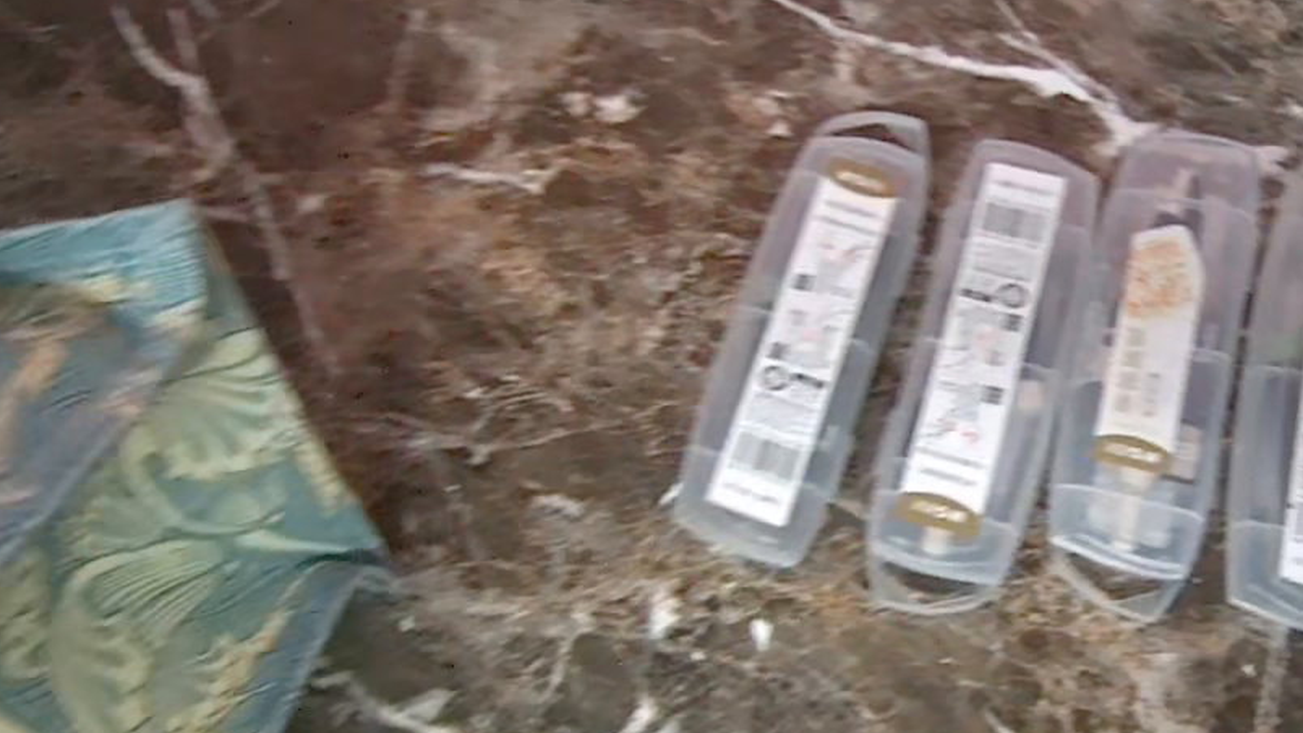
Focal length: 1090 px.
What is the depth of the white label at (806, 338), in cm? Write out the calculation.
Real span ≈ 10.9 cm
Endpoints: (744, 517), (865, 172)
Span in the image = √((865 - 744)² + (517 - 172)²) = 366 px
Depth = focal length · real span / span in the image = 1090 · 10.9 / 366 = 32.5 cm
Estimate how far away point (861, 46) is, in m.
0.377
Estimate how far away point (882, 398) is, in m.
0.345
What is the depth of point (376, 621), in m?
0.338
